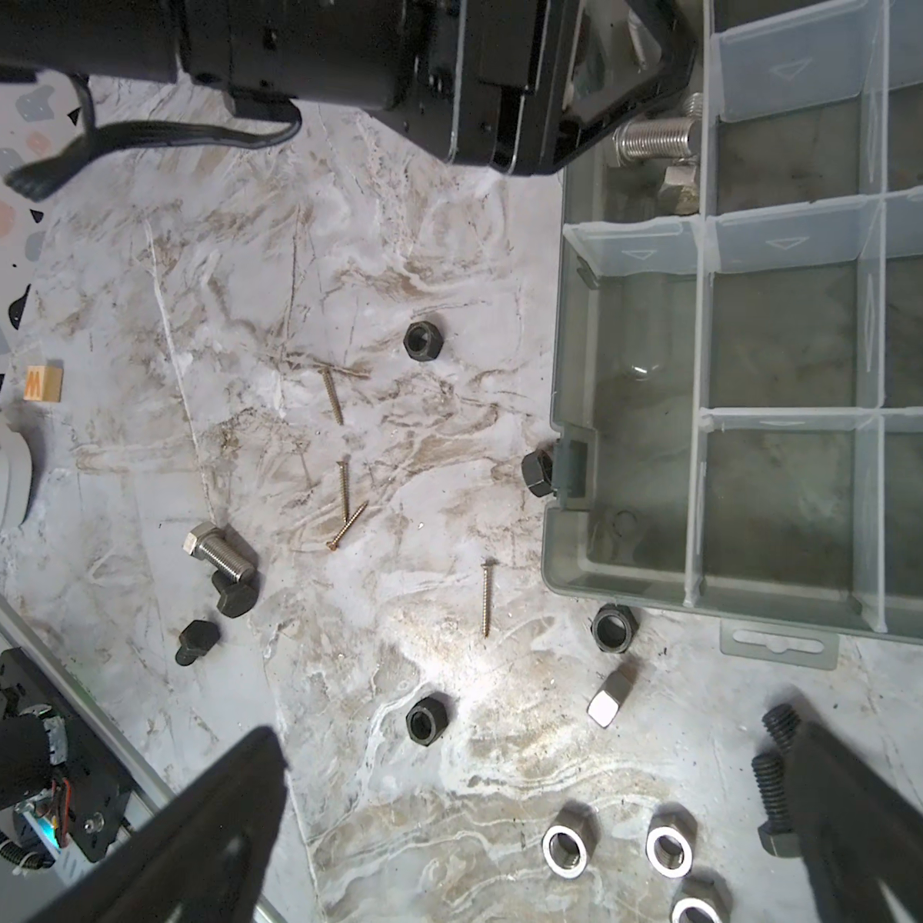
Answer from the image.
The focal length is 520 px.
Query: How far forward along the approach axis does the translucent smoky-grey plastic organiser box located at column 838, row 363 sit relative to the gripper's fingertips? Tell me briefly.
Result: Still 16.7 cm.
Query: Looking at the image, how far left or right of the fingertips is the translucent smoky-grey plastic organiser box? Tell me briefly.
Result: 14.0 cm to the right, roughly.
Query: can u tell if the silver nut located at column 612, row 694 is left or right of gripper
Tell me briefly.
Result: From what I can see, right.
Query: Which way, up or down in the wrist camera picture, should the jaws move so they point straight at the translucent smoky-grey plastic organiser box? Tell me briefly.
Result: Move up in the image.
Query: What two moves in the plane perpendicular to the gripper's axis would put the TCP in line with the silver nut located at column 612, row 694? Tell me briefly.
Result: Go 3.7 cm to the right and 11.7 cm down.
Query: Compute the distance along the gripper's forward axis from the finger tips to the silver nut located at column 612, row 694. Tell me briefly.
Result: Around 11.1 cm to go.
